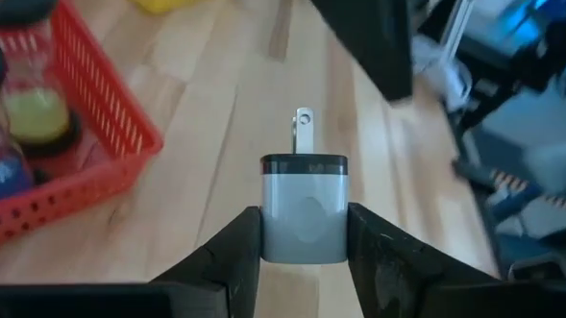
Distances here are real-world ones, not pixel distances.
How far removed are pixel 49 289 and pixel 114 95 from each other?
17.6cm

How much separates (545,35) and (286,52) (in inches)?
20.20

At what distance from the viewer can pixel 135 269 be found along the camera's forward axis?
178mm

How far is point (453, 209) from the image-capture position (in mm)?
316

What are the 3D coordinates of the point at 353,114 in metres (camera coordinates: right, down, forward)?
(0.077, -0.048, 0.344)

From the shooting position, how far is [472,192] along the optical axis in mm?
345

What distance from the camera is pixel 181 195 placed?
0.706 feet

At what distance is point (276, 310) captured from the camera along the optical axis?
0.195 m

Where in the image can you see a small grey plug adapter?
(303, 217)

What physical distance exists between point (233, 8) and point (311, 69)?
0.402 feet

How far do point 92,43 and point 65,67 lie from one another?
5.8cm

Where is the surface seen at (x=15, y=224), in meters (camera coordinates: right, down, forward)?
(-0.128, 0.031, 0.145)

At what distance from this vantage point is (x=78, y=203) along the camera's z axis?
0.562ft

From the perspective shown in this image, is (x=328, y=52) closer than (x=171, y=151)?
No

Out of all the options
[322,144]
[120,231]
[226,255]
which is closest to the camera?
[226,255]

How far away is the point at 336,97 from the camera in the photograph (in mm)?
351

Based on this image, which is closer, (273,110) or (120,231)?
(120,231)

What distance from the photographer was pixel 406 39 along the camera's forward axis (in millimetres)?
148
